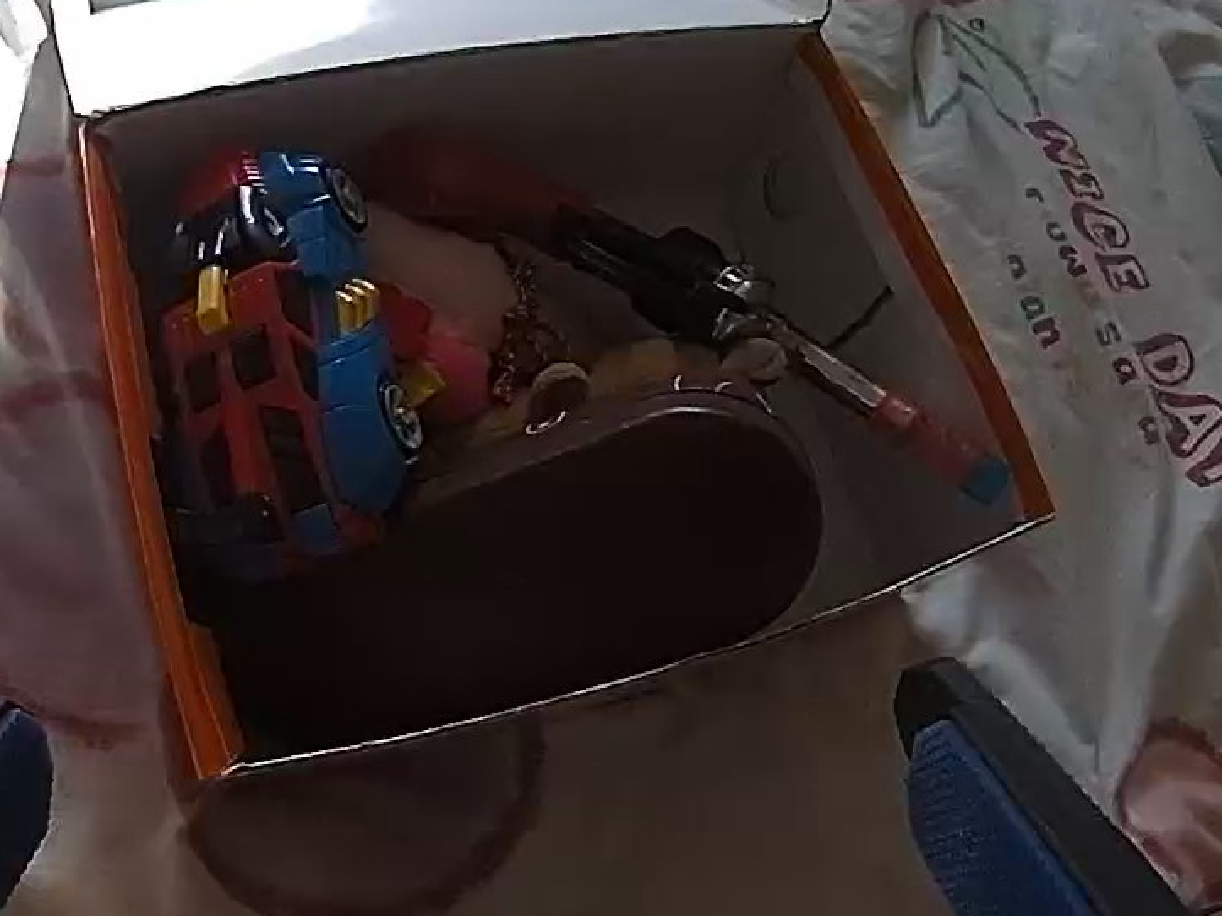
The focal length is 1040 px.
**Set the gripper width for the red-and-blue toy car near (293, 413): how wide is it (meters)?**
0.055 m

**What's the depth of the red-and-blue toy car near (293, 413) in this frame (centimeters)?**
23.0 cm

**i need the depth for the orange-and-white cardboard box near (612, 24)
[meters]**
0.295 m

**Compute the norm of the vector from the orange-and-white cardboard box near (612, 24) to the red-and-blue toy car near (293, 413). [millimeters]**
156 mm

